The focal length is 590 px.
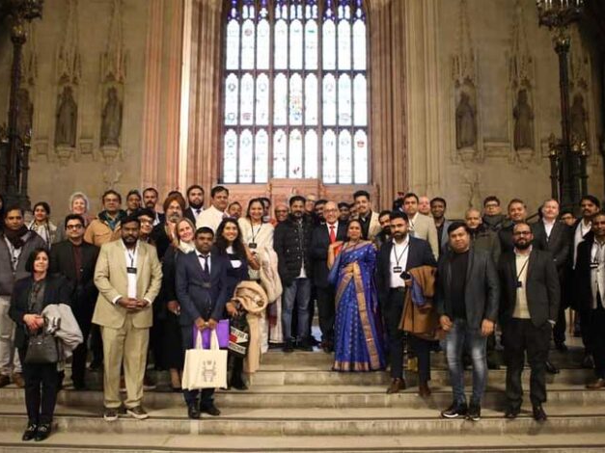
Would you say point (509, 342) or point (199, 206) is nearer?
point (509, 342)

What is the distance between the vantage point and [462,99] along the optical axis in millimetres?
16767

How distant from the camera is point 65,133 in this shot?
16752 millimetres

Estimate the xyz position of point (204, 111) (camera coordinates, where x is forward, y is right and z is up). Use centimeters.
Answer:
(1982, -329, 386)

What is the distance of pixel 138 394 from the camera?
5.43m

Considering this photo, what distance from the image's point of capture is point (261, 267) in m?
6.78

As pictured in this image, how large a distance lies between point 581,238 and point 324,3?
660 inches

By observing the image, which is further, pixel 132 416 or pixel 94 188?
pixel 94 188

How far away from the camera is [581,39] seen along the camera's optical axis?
57.7 feet

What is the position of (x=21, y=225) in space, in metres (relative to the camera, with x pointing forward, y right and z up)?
(5.99, -2.85, 0.01)

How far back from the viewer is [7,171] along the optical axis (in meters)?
9.64

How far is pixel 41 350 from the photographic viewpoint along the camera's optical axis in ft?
16.1

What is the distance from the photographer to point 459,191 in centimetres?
1650

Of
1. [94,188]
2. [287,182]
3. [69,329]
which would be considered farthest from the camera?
[287,182]

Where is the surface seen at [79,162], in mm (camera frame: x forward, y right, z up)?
(16742, -6320, 1819)

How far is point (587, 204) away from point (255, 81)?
15.9 metres

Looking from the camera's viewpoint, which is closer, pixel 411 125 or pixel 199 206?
pixel 199 206

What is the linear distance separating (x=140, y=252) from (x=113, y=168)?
11877 mm

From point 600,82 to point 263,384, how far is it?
15655 millimetres

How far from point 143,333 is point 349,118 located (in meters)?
16.5

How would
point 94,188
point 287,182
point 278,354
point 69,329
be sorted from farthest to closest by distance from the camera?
point 287,182 > point 94,188 > point 278,354 > point 69,329

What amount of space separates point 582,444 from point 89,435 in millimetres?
4260

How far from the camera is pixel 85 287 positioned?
5780 millimetres
